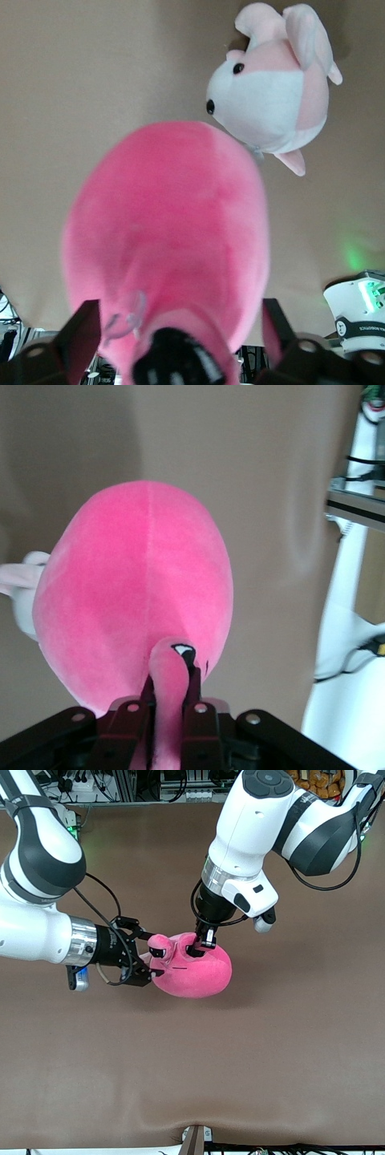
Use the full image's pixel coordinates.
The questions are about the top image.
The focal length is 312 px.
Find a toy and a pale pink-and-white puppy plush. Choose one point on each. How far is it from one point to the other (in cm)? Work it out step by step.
Toy: at (171, 241), depth ≈ 17.9 cm
Pale pink-and-white puppy plush: at (277, 89), depth ≈ 24.4 cm
Difference in the image plane ≈ 13.4 cm
Depth difference = 24.4 - 17.9 = 6.5 cm
Straight-line distance = √(difference in the image plane² + depth difference²) = √(13.4² + 6.5²) = 14.9 cm
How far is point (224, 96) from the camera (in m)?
0.259
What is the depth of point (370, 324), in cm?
80.2
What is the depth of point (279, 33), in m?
0.312
